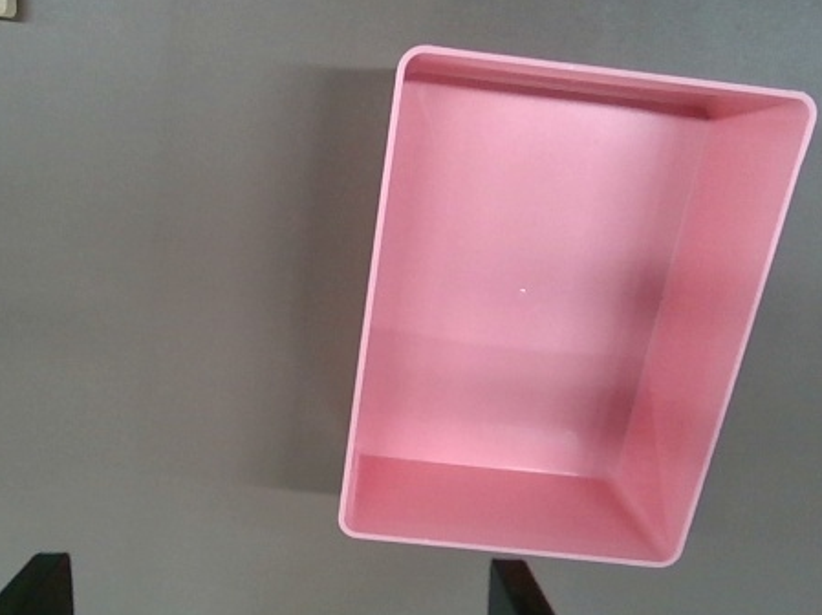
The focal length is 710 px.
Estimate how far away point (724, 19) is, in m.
0.474
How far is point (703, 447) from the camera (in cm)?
46.8
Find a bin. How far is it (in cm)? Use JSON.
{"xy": [376, 403], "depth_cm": 56.2}
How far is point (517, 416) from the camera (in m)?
0.565
